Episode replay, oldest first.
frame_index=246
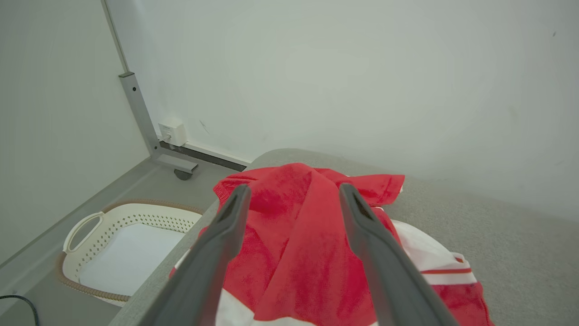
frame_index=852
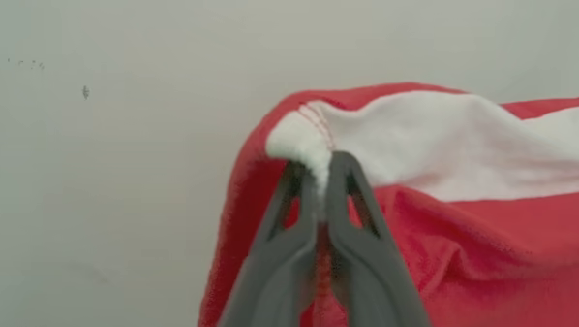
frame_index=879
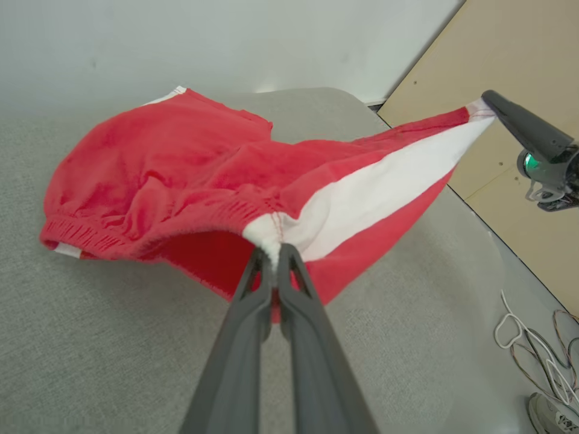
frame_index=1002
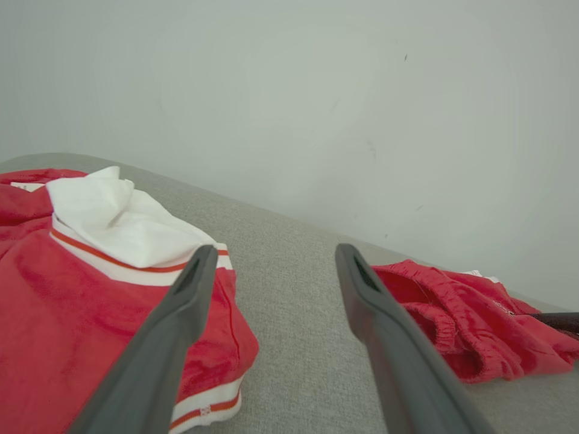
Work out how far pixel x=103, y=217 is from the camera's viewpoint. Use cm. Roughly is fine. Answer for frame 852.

38 cm

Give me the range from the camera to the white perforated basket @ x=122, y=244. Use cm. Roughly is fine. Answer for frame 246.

57 cm

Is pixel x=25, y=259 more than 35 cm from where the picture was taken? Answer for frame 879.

No

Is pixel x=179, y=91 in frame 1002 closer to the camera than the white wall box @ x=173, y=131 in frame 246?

Yes

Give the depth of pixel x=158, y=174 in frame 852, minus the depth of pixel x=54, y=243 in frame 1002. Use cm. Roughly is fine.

24 cm

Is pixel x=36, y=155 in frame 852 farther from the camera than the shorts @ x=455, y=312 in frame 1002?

Yes

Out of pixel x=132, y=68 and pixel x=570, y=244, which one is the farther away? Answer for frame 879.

Pixel x=570, y=244

